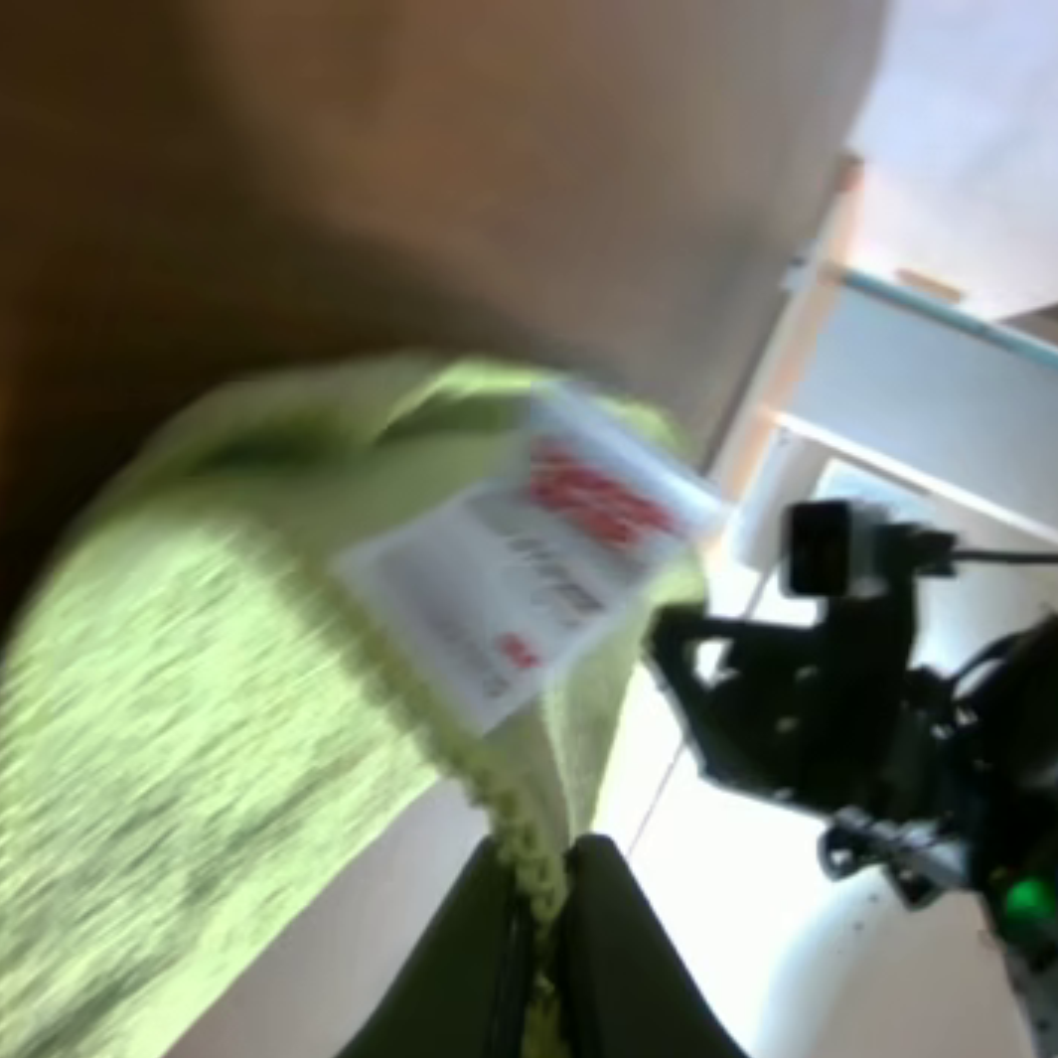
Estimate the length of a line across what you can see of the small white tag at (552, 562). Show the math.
True size ≈ 3.0 cm
Opposite edges: (484, 483), (606, 626)
Size in the image = √((606 - 484)² + (626 - 483)²) = 188 px
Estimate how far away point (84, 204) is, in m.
0.085
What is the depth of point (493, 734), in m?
0.101
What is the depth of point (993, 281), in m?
1.642
